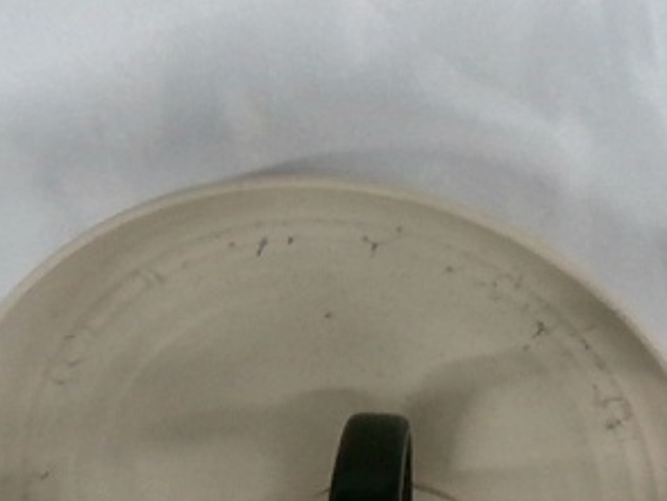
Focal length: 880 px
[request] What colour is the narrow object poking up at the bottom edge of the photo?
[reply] It is a very dark green, close to black.
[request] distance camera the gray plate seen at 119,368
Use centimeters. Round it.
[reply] approximately 28 centimeters
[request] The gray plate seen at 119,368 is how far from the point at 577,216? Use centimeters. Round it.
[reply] approximately 15 centimeters
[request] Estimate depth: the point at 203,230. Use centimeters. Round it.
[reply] approximately 26 centimeters
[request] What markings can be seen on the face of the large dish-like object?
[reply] It has small dark specks and scuffs scattered over it, mostly in a band near its edge.
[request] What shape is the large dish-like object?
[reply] Round, with a curved rim
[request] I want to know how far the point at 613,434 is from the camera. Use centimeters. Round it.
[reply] approximately 25 centimeters
